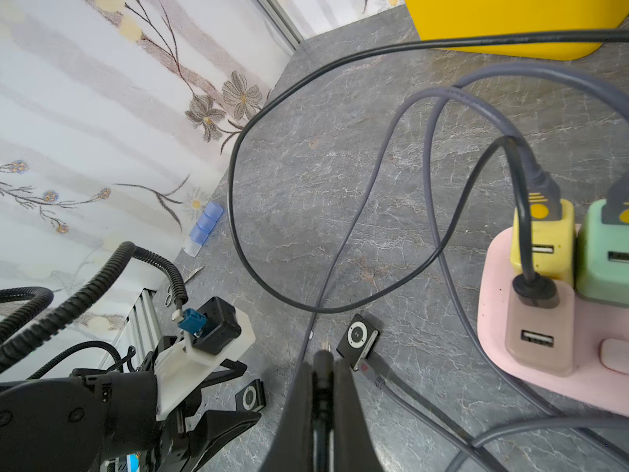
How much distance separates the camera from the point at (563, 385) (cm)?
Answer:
14.7
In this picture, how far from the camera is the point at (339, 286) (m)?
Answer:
0.311
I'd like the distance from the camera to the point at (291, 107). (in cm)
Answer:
56.4
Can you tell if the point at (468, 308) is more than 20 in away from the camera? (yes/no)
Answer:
no
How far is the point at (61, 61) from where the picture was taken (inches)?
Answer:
19.4
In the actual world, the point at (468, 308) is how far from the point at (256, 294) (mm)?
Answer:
282
